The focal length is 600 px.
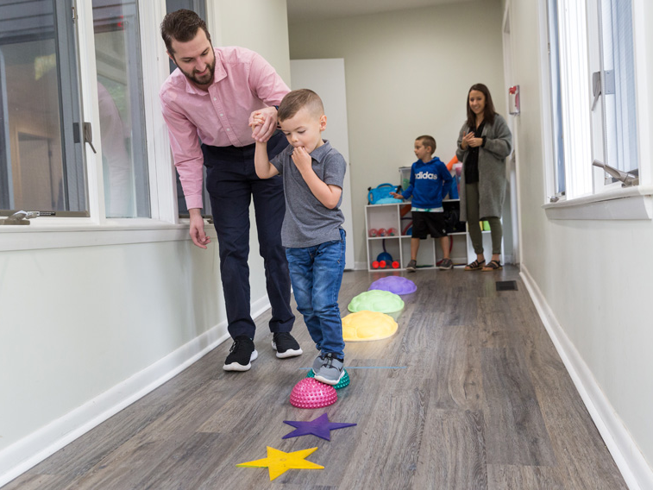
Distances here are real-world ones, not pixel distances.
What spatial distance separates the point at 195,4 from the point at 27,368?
80.2 inches

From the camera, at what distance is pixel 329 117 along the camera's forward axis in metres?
5.78

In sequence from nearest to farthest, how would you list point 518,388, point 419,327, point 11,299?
point 11,299 → point 518,388 → point 419,327

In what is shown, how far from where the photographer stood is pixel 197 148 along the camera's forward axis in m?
2.31

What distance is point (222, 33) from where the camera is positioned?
9.93 feet

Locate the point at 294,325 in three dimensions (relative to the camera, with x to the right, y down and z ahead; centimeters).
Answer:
(-16, 40, 300)

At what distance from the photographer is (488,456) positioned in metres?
1.35

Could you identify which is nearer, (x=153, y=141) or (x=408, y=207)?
(x=153, y=141)

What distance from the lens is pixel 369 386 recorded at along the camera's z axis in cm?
194

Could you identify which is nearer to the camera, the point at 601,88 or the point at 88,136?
the point at 601,88

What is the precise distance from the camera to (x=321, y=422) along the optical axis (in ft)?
5.28

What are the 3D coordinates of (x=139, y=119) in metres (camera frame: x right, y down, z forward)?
(-0.73, -0.49, 2.34)

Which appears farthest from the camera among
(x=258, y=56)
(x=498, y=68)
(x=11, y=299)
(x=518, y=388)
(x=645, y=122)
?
(x=498, y=68)

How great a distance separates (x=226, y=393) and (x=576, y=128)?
154cm

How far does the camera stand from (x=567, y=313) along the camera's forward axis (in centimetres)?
215

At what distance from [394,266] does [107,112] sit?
3.99 metres

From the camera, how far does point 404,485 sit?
4.06 feet

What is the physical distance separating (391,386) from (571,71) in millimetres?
1309

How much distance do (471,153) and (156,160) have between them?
2950 millimetres

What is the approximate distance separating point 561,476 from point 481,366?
2.79ft

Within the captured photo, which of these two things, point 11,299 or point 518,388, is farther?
point 518,388

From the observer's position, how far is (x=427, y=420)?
160 cm

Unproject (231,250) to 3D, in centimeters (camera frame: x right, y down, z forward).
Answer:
(-36, 2, 229)
